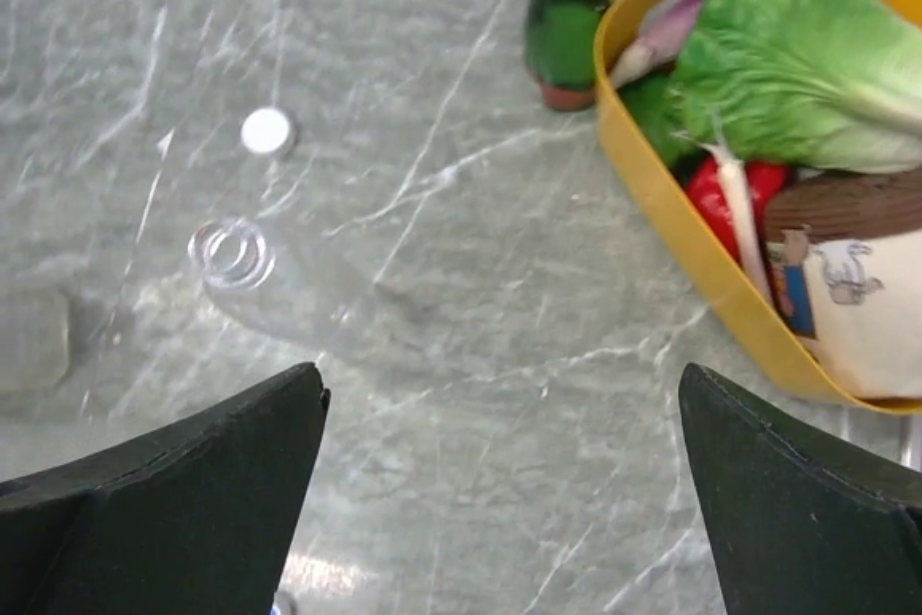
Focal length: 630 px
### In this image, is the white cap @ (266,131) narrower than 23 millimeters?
No

